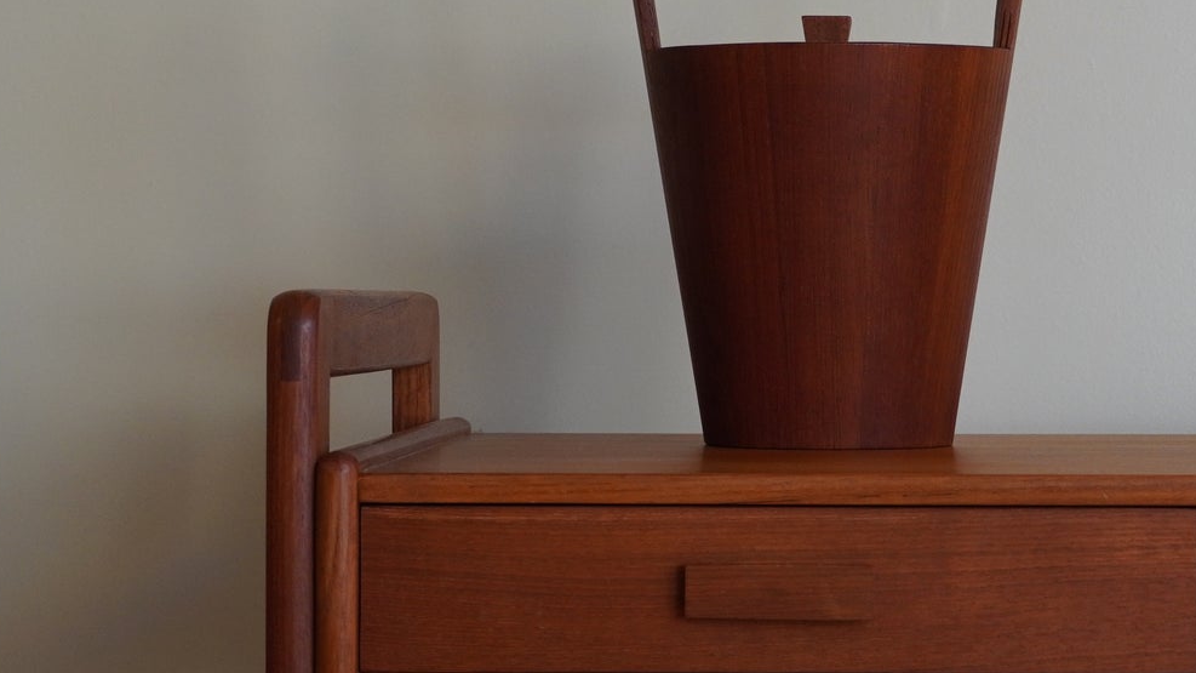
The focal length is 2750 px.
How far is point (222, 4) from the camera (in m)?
1.894
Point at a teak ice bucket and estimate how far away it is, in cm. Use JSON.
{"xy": [828, 159], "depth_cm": 154.2}
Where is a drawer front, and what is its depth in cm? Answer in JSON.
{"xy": [778, 591], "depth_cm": 140.8}
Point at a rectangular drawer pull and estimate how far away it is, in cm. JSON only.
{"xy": [774, 594], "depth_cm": 140.8}
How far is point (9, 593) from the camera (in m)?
1.898
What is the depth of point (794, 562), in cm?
141.0
